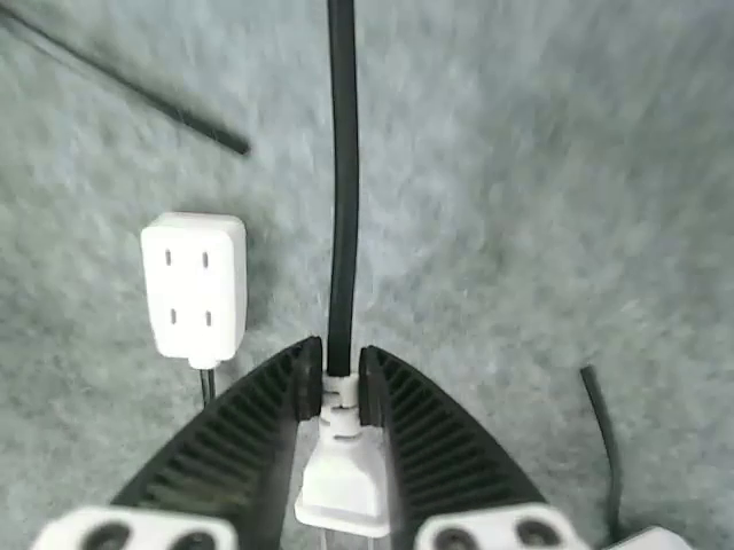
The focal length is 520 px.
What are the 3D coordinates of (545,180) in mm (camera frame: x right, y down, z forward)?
(57, -32, 176)

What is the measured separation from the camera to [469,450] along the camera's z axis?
9.3cm

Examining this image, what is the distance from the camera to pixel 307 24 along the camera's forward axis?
0.517 ft

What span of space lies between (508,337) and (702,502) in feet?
0.437

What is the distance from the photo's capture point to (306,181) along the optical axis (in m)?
0.177

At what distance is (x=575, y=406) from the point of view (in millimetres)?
215

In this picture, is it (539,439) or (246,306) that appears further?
(539,439)

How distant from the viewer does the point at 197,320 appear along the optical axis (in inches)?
7.11

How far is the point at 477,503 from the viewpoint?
8.3cm

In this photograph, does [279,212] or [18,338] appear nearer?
[279,212]

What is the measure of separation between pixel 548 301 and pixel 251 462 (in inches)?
5.42

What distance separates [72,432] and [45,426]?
0.039 ft

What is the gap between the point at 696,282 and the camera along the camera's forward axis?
191mm

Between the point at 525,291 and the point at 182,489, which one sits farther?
the point at 525,291

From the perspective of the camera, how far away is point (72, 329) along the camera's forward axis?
0.666 feet

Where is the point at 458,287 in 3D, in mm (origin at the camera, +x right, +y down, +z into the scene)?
(30, 4, 193)

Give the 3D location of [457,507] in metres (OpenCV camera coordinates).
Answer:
(0.012, 0.037, 0.082)

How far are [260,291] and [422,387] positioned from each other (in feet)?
0.328

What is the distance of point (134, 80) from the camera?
0.540ft

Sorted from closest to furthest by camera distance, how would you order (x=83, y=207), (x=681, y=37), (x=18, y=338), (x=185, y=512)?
(x=185, y=512) → (x=681, y=37) → (x=83, y=207) → (x=18, y=338)

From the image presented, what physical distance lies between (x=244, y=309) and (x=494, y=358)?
0.099 metres

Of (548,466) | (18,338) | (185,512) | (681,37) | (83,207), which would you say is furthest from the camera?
(548,466)

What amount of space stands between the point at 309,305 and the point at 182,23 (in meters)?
0.102
